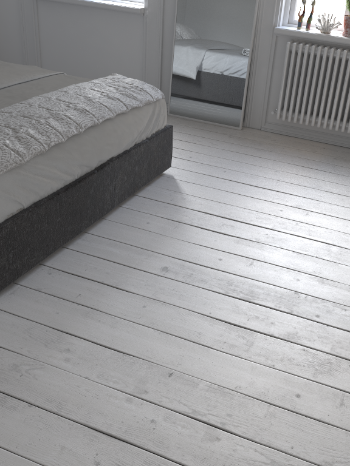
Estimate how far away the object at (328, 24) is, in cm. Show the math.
Opposite edges: (319, 14), (334, 28)
Actual span ≈ 15.3 cm
Apparent span = √((334 − 319)² + (28 − 14)²) = 21 px
Focal length ≈ 540 px
Depth = focal length × actual span / apparent span = 540 × 15.3 / 21 = 393.4 cm
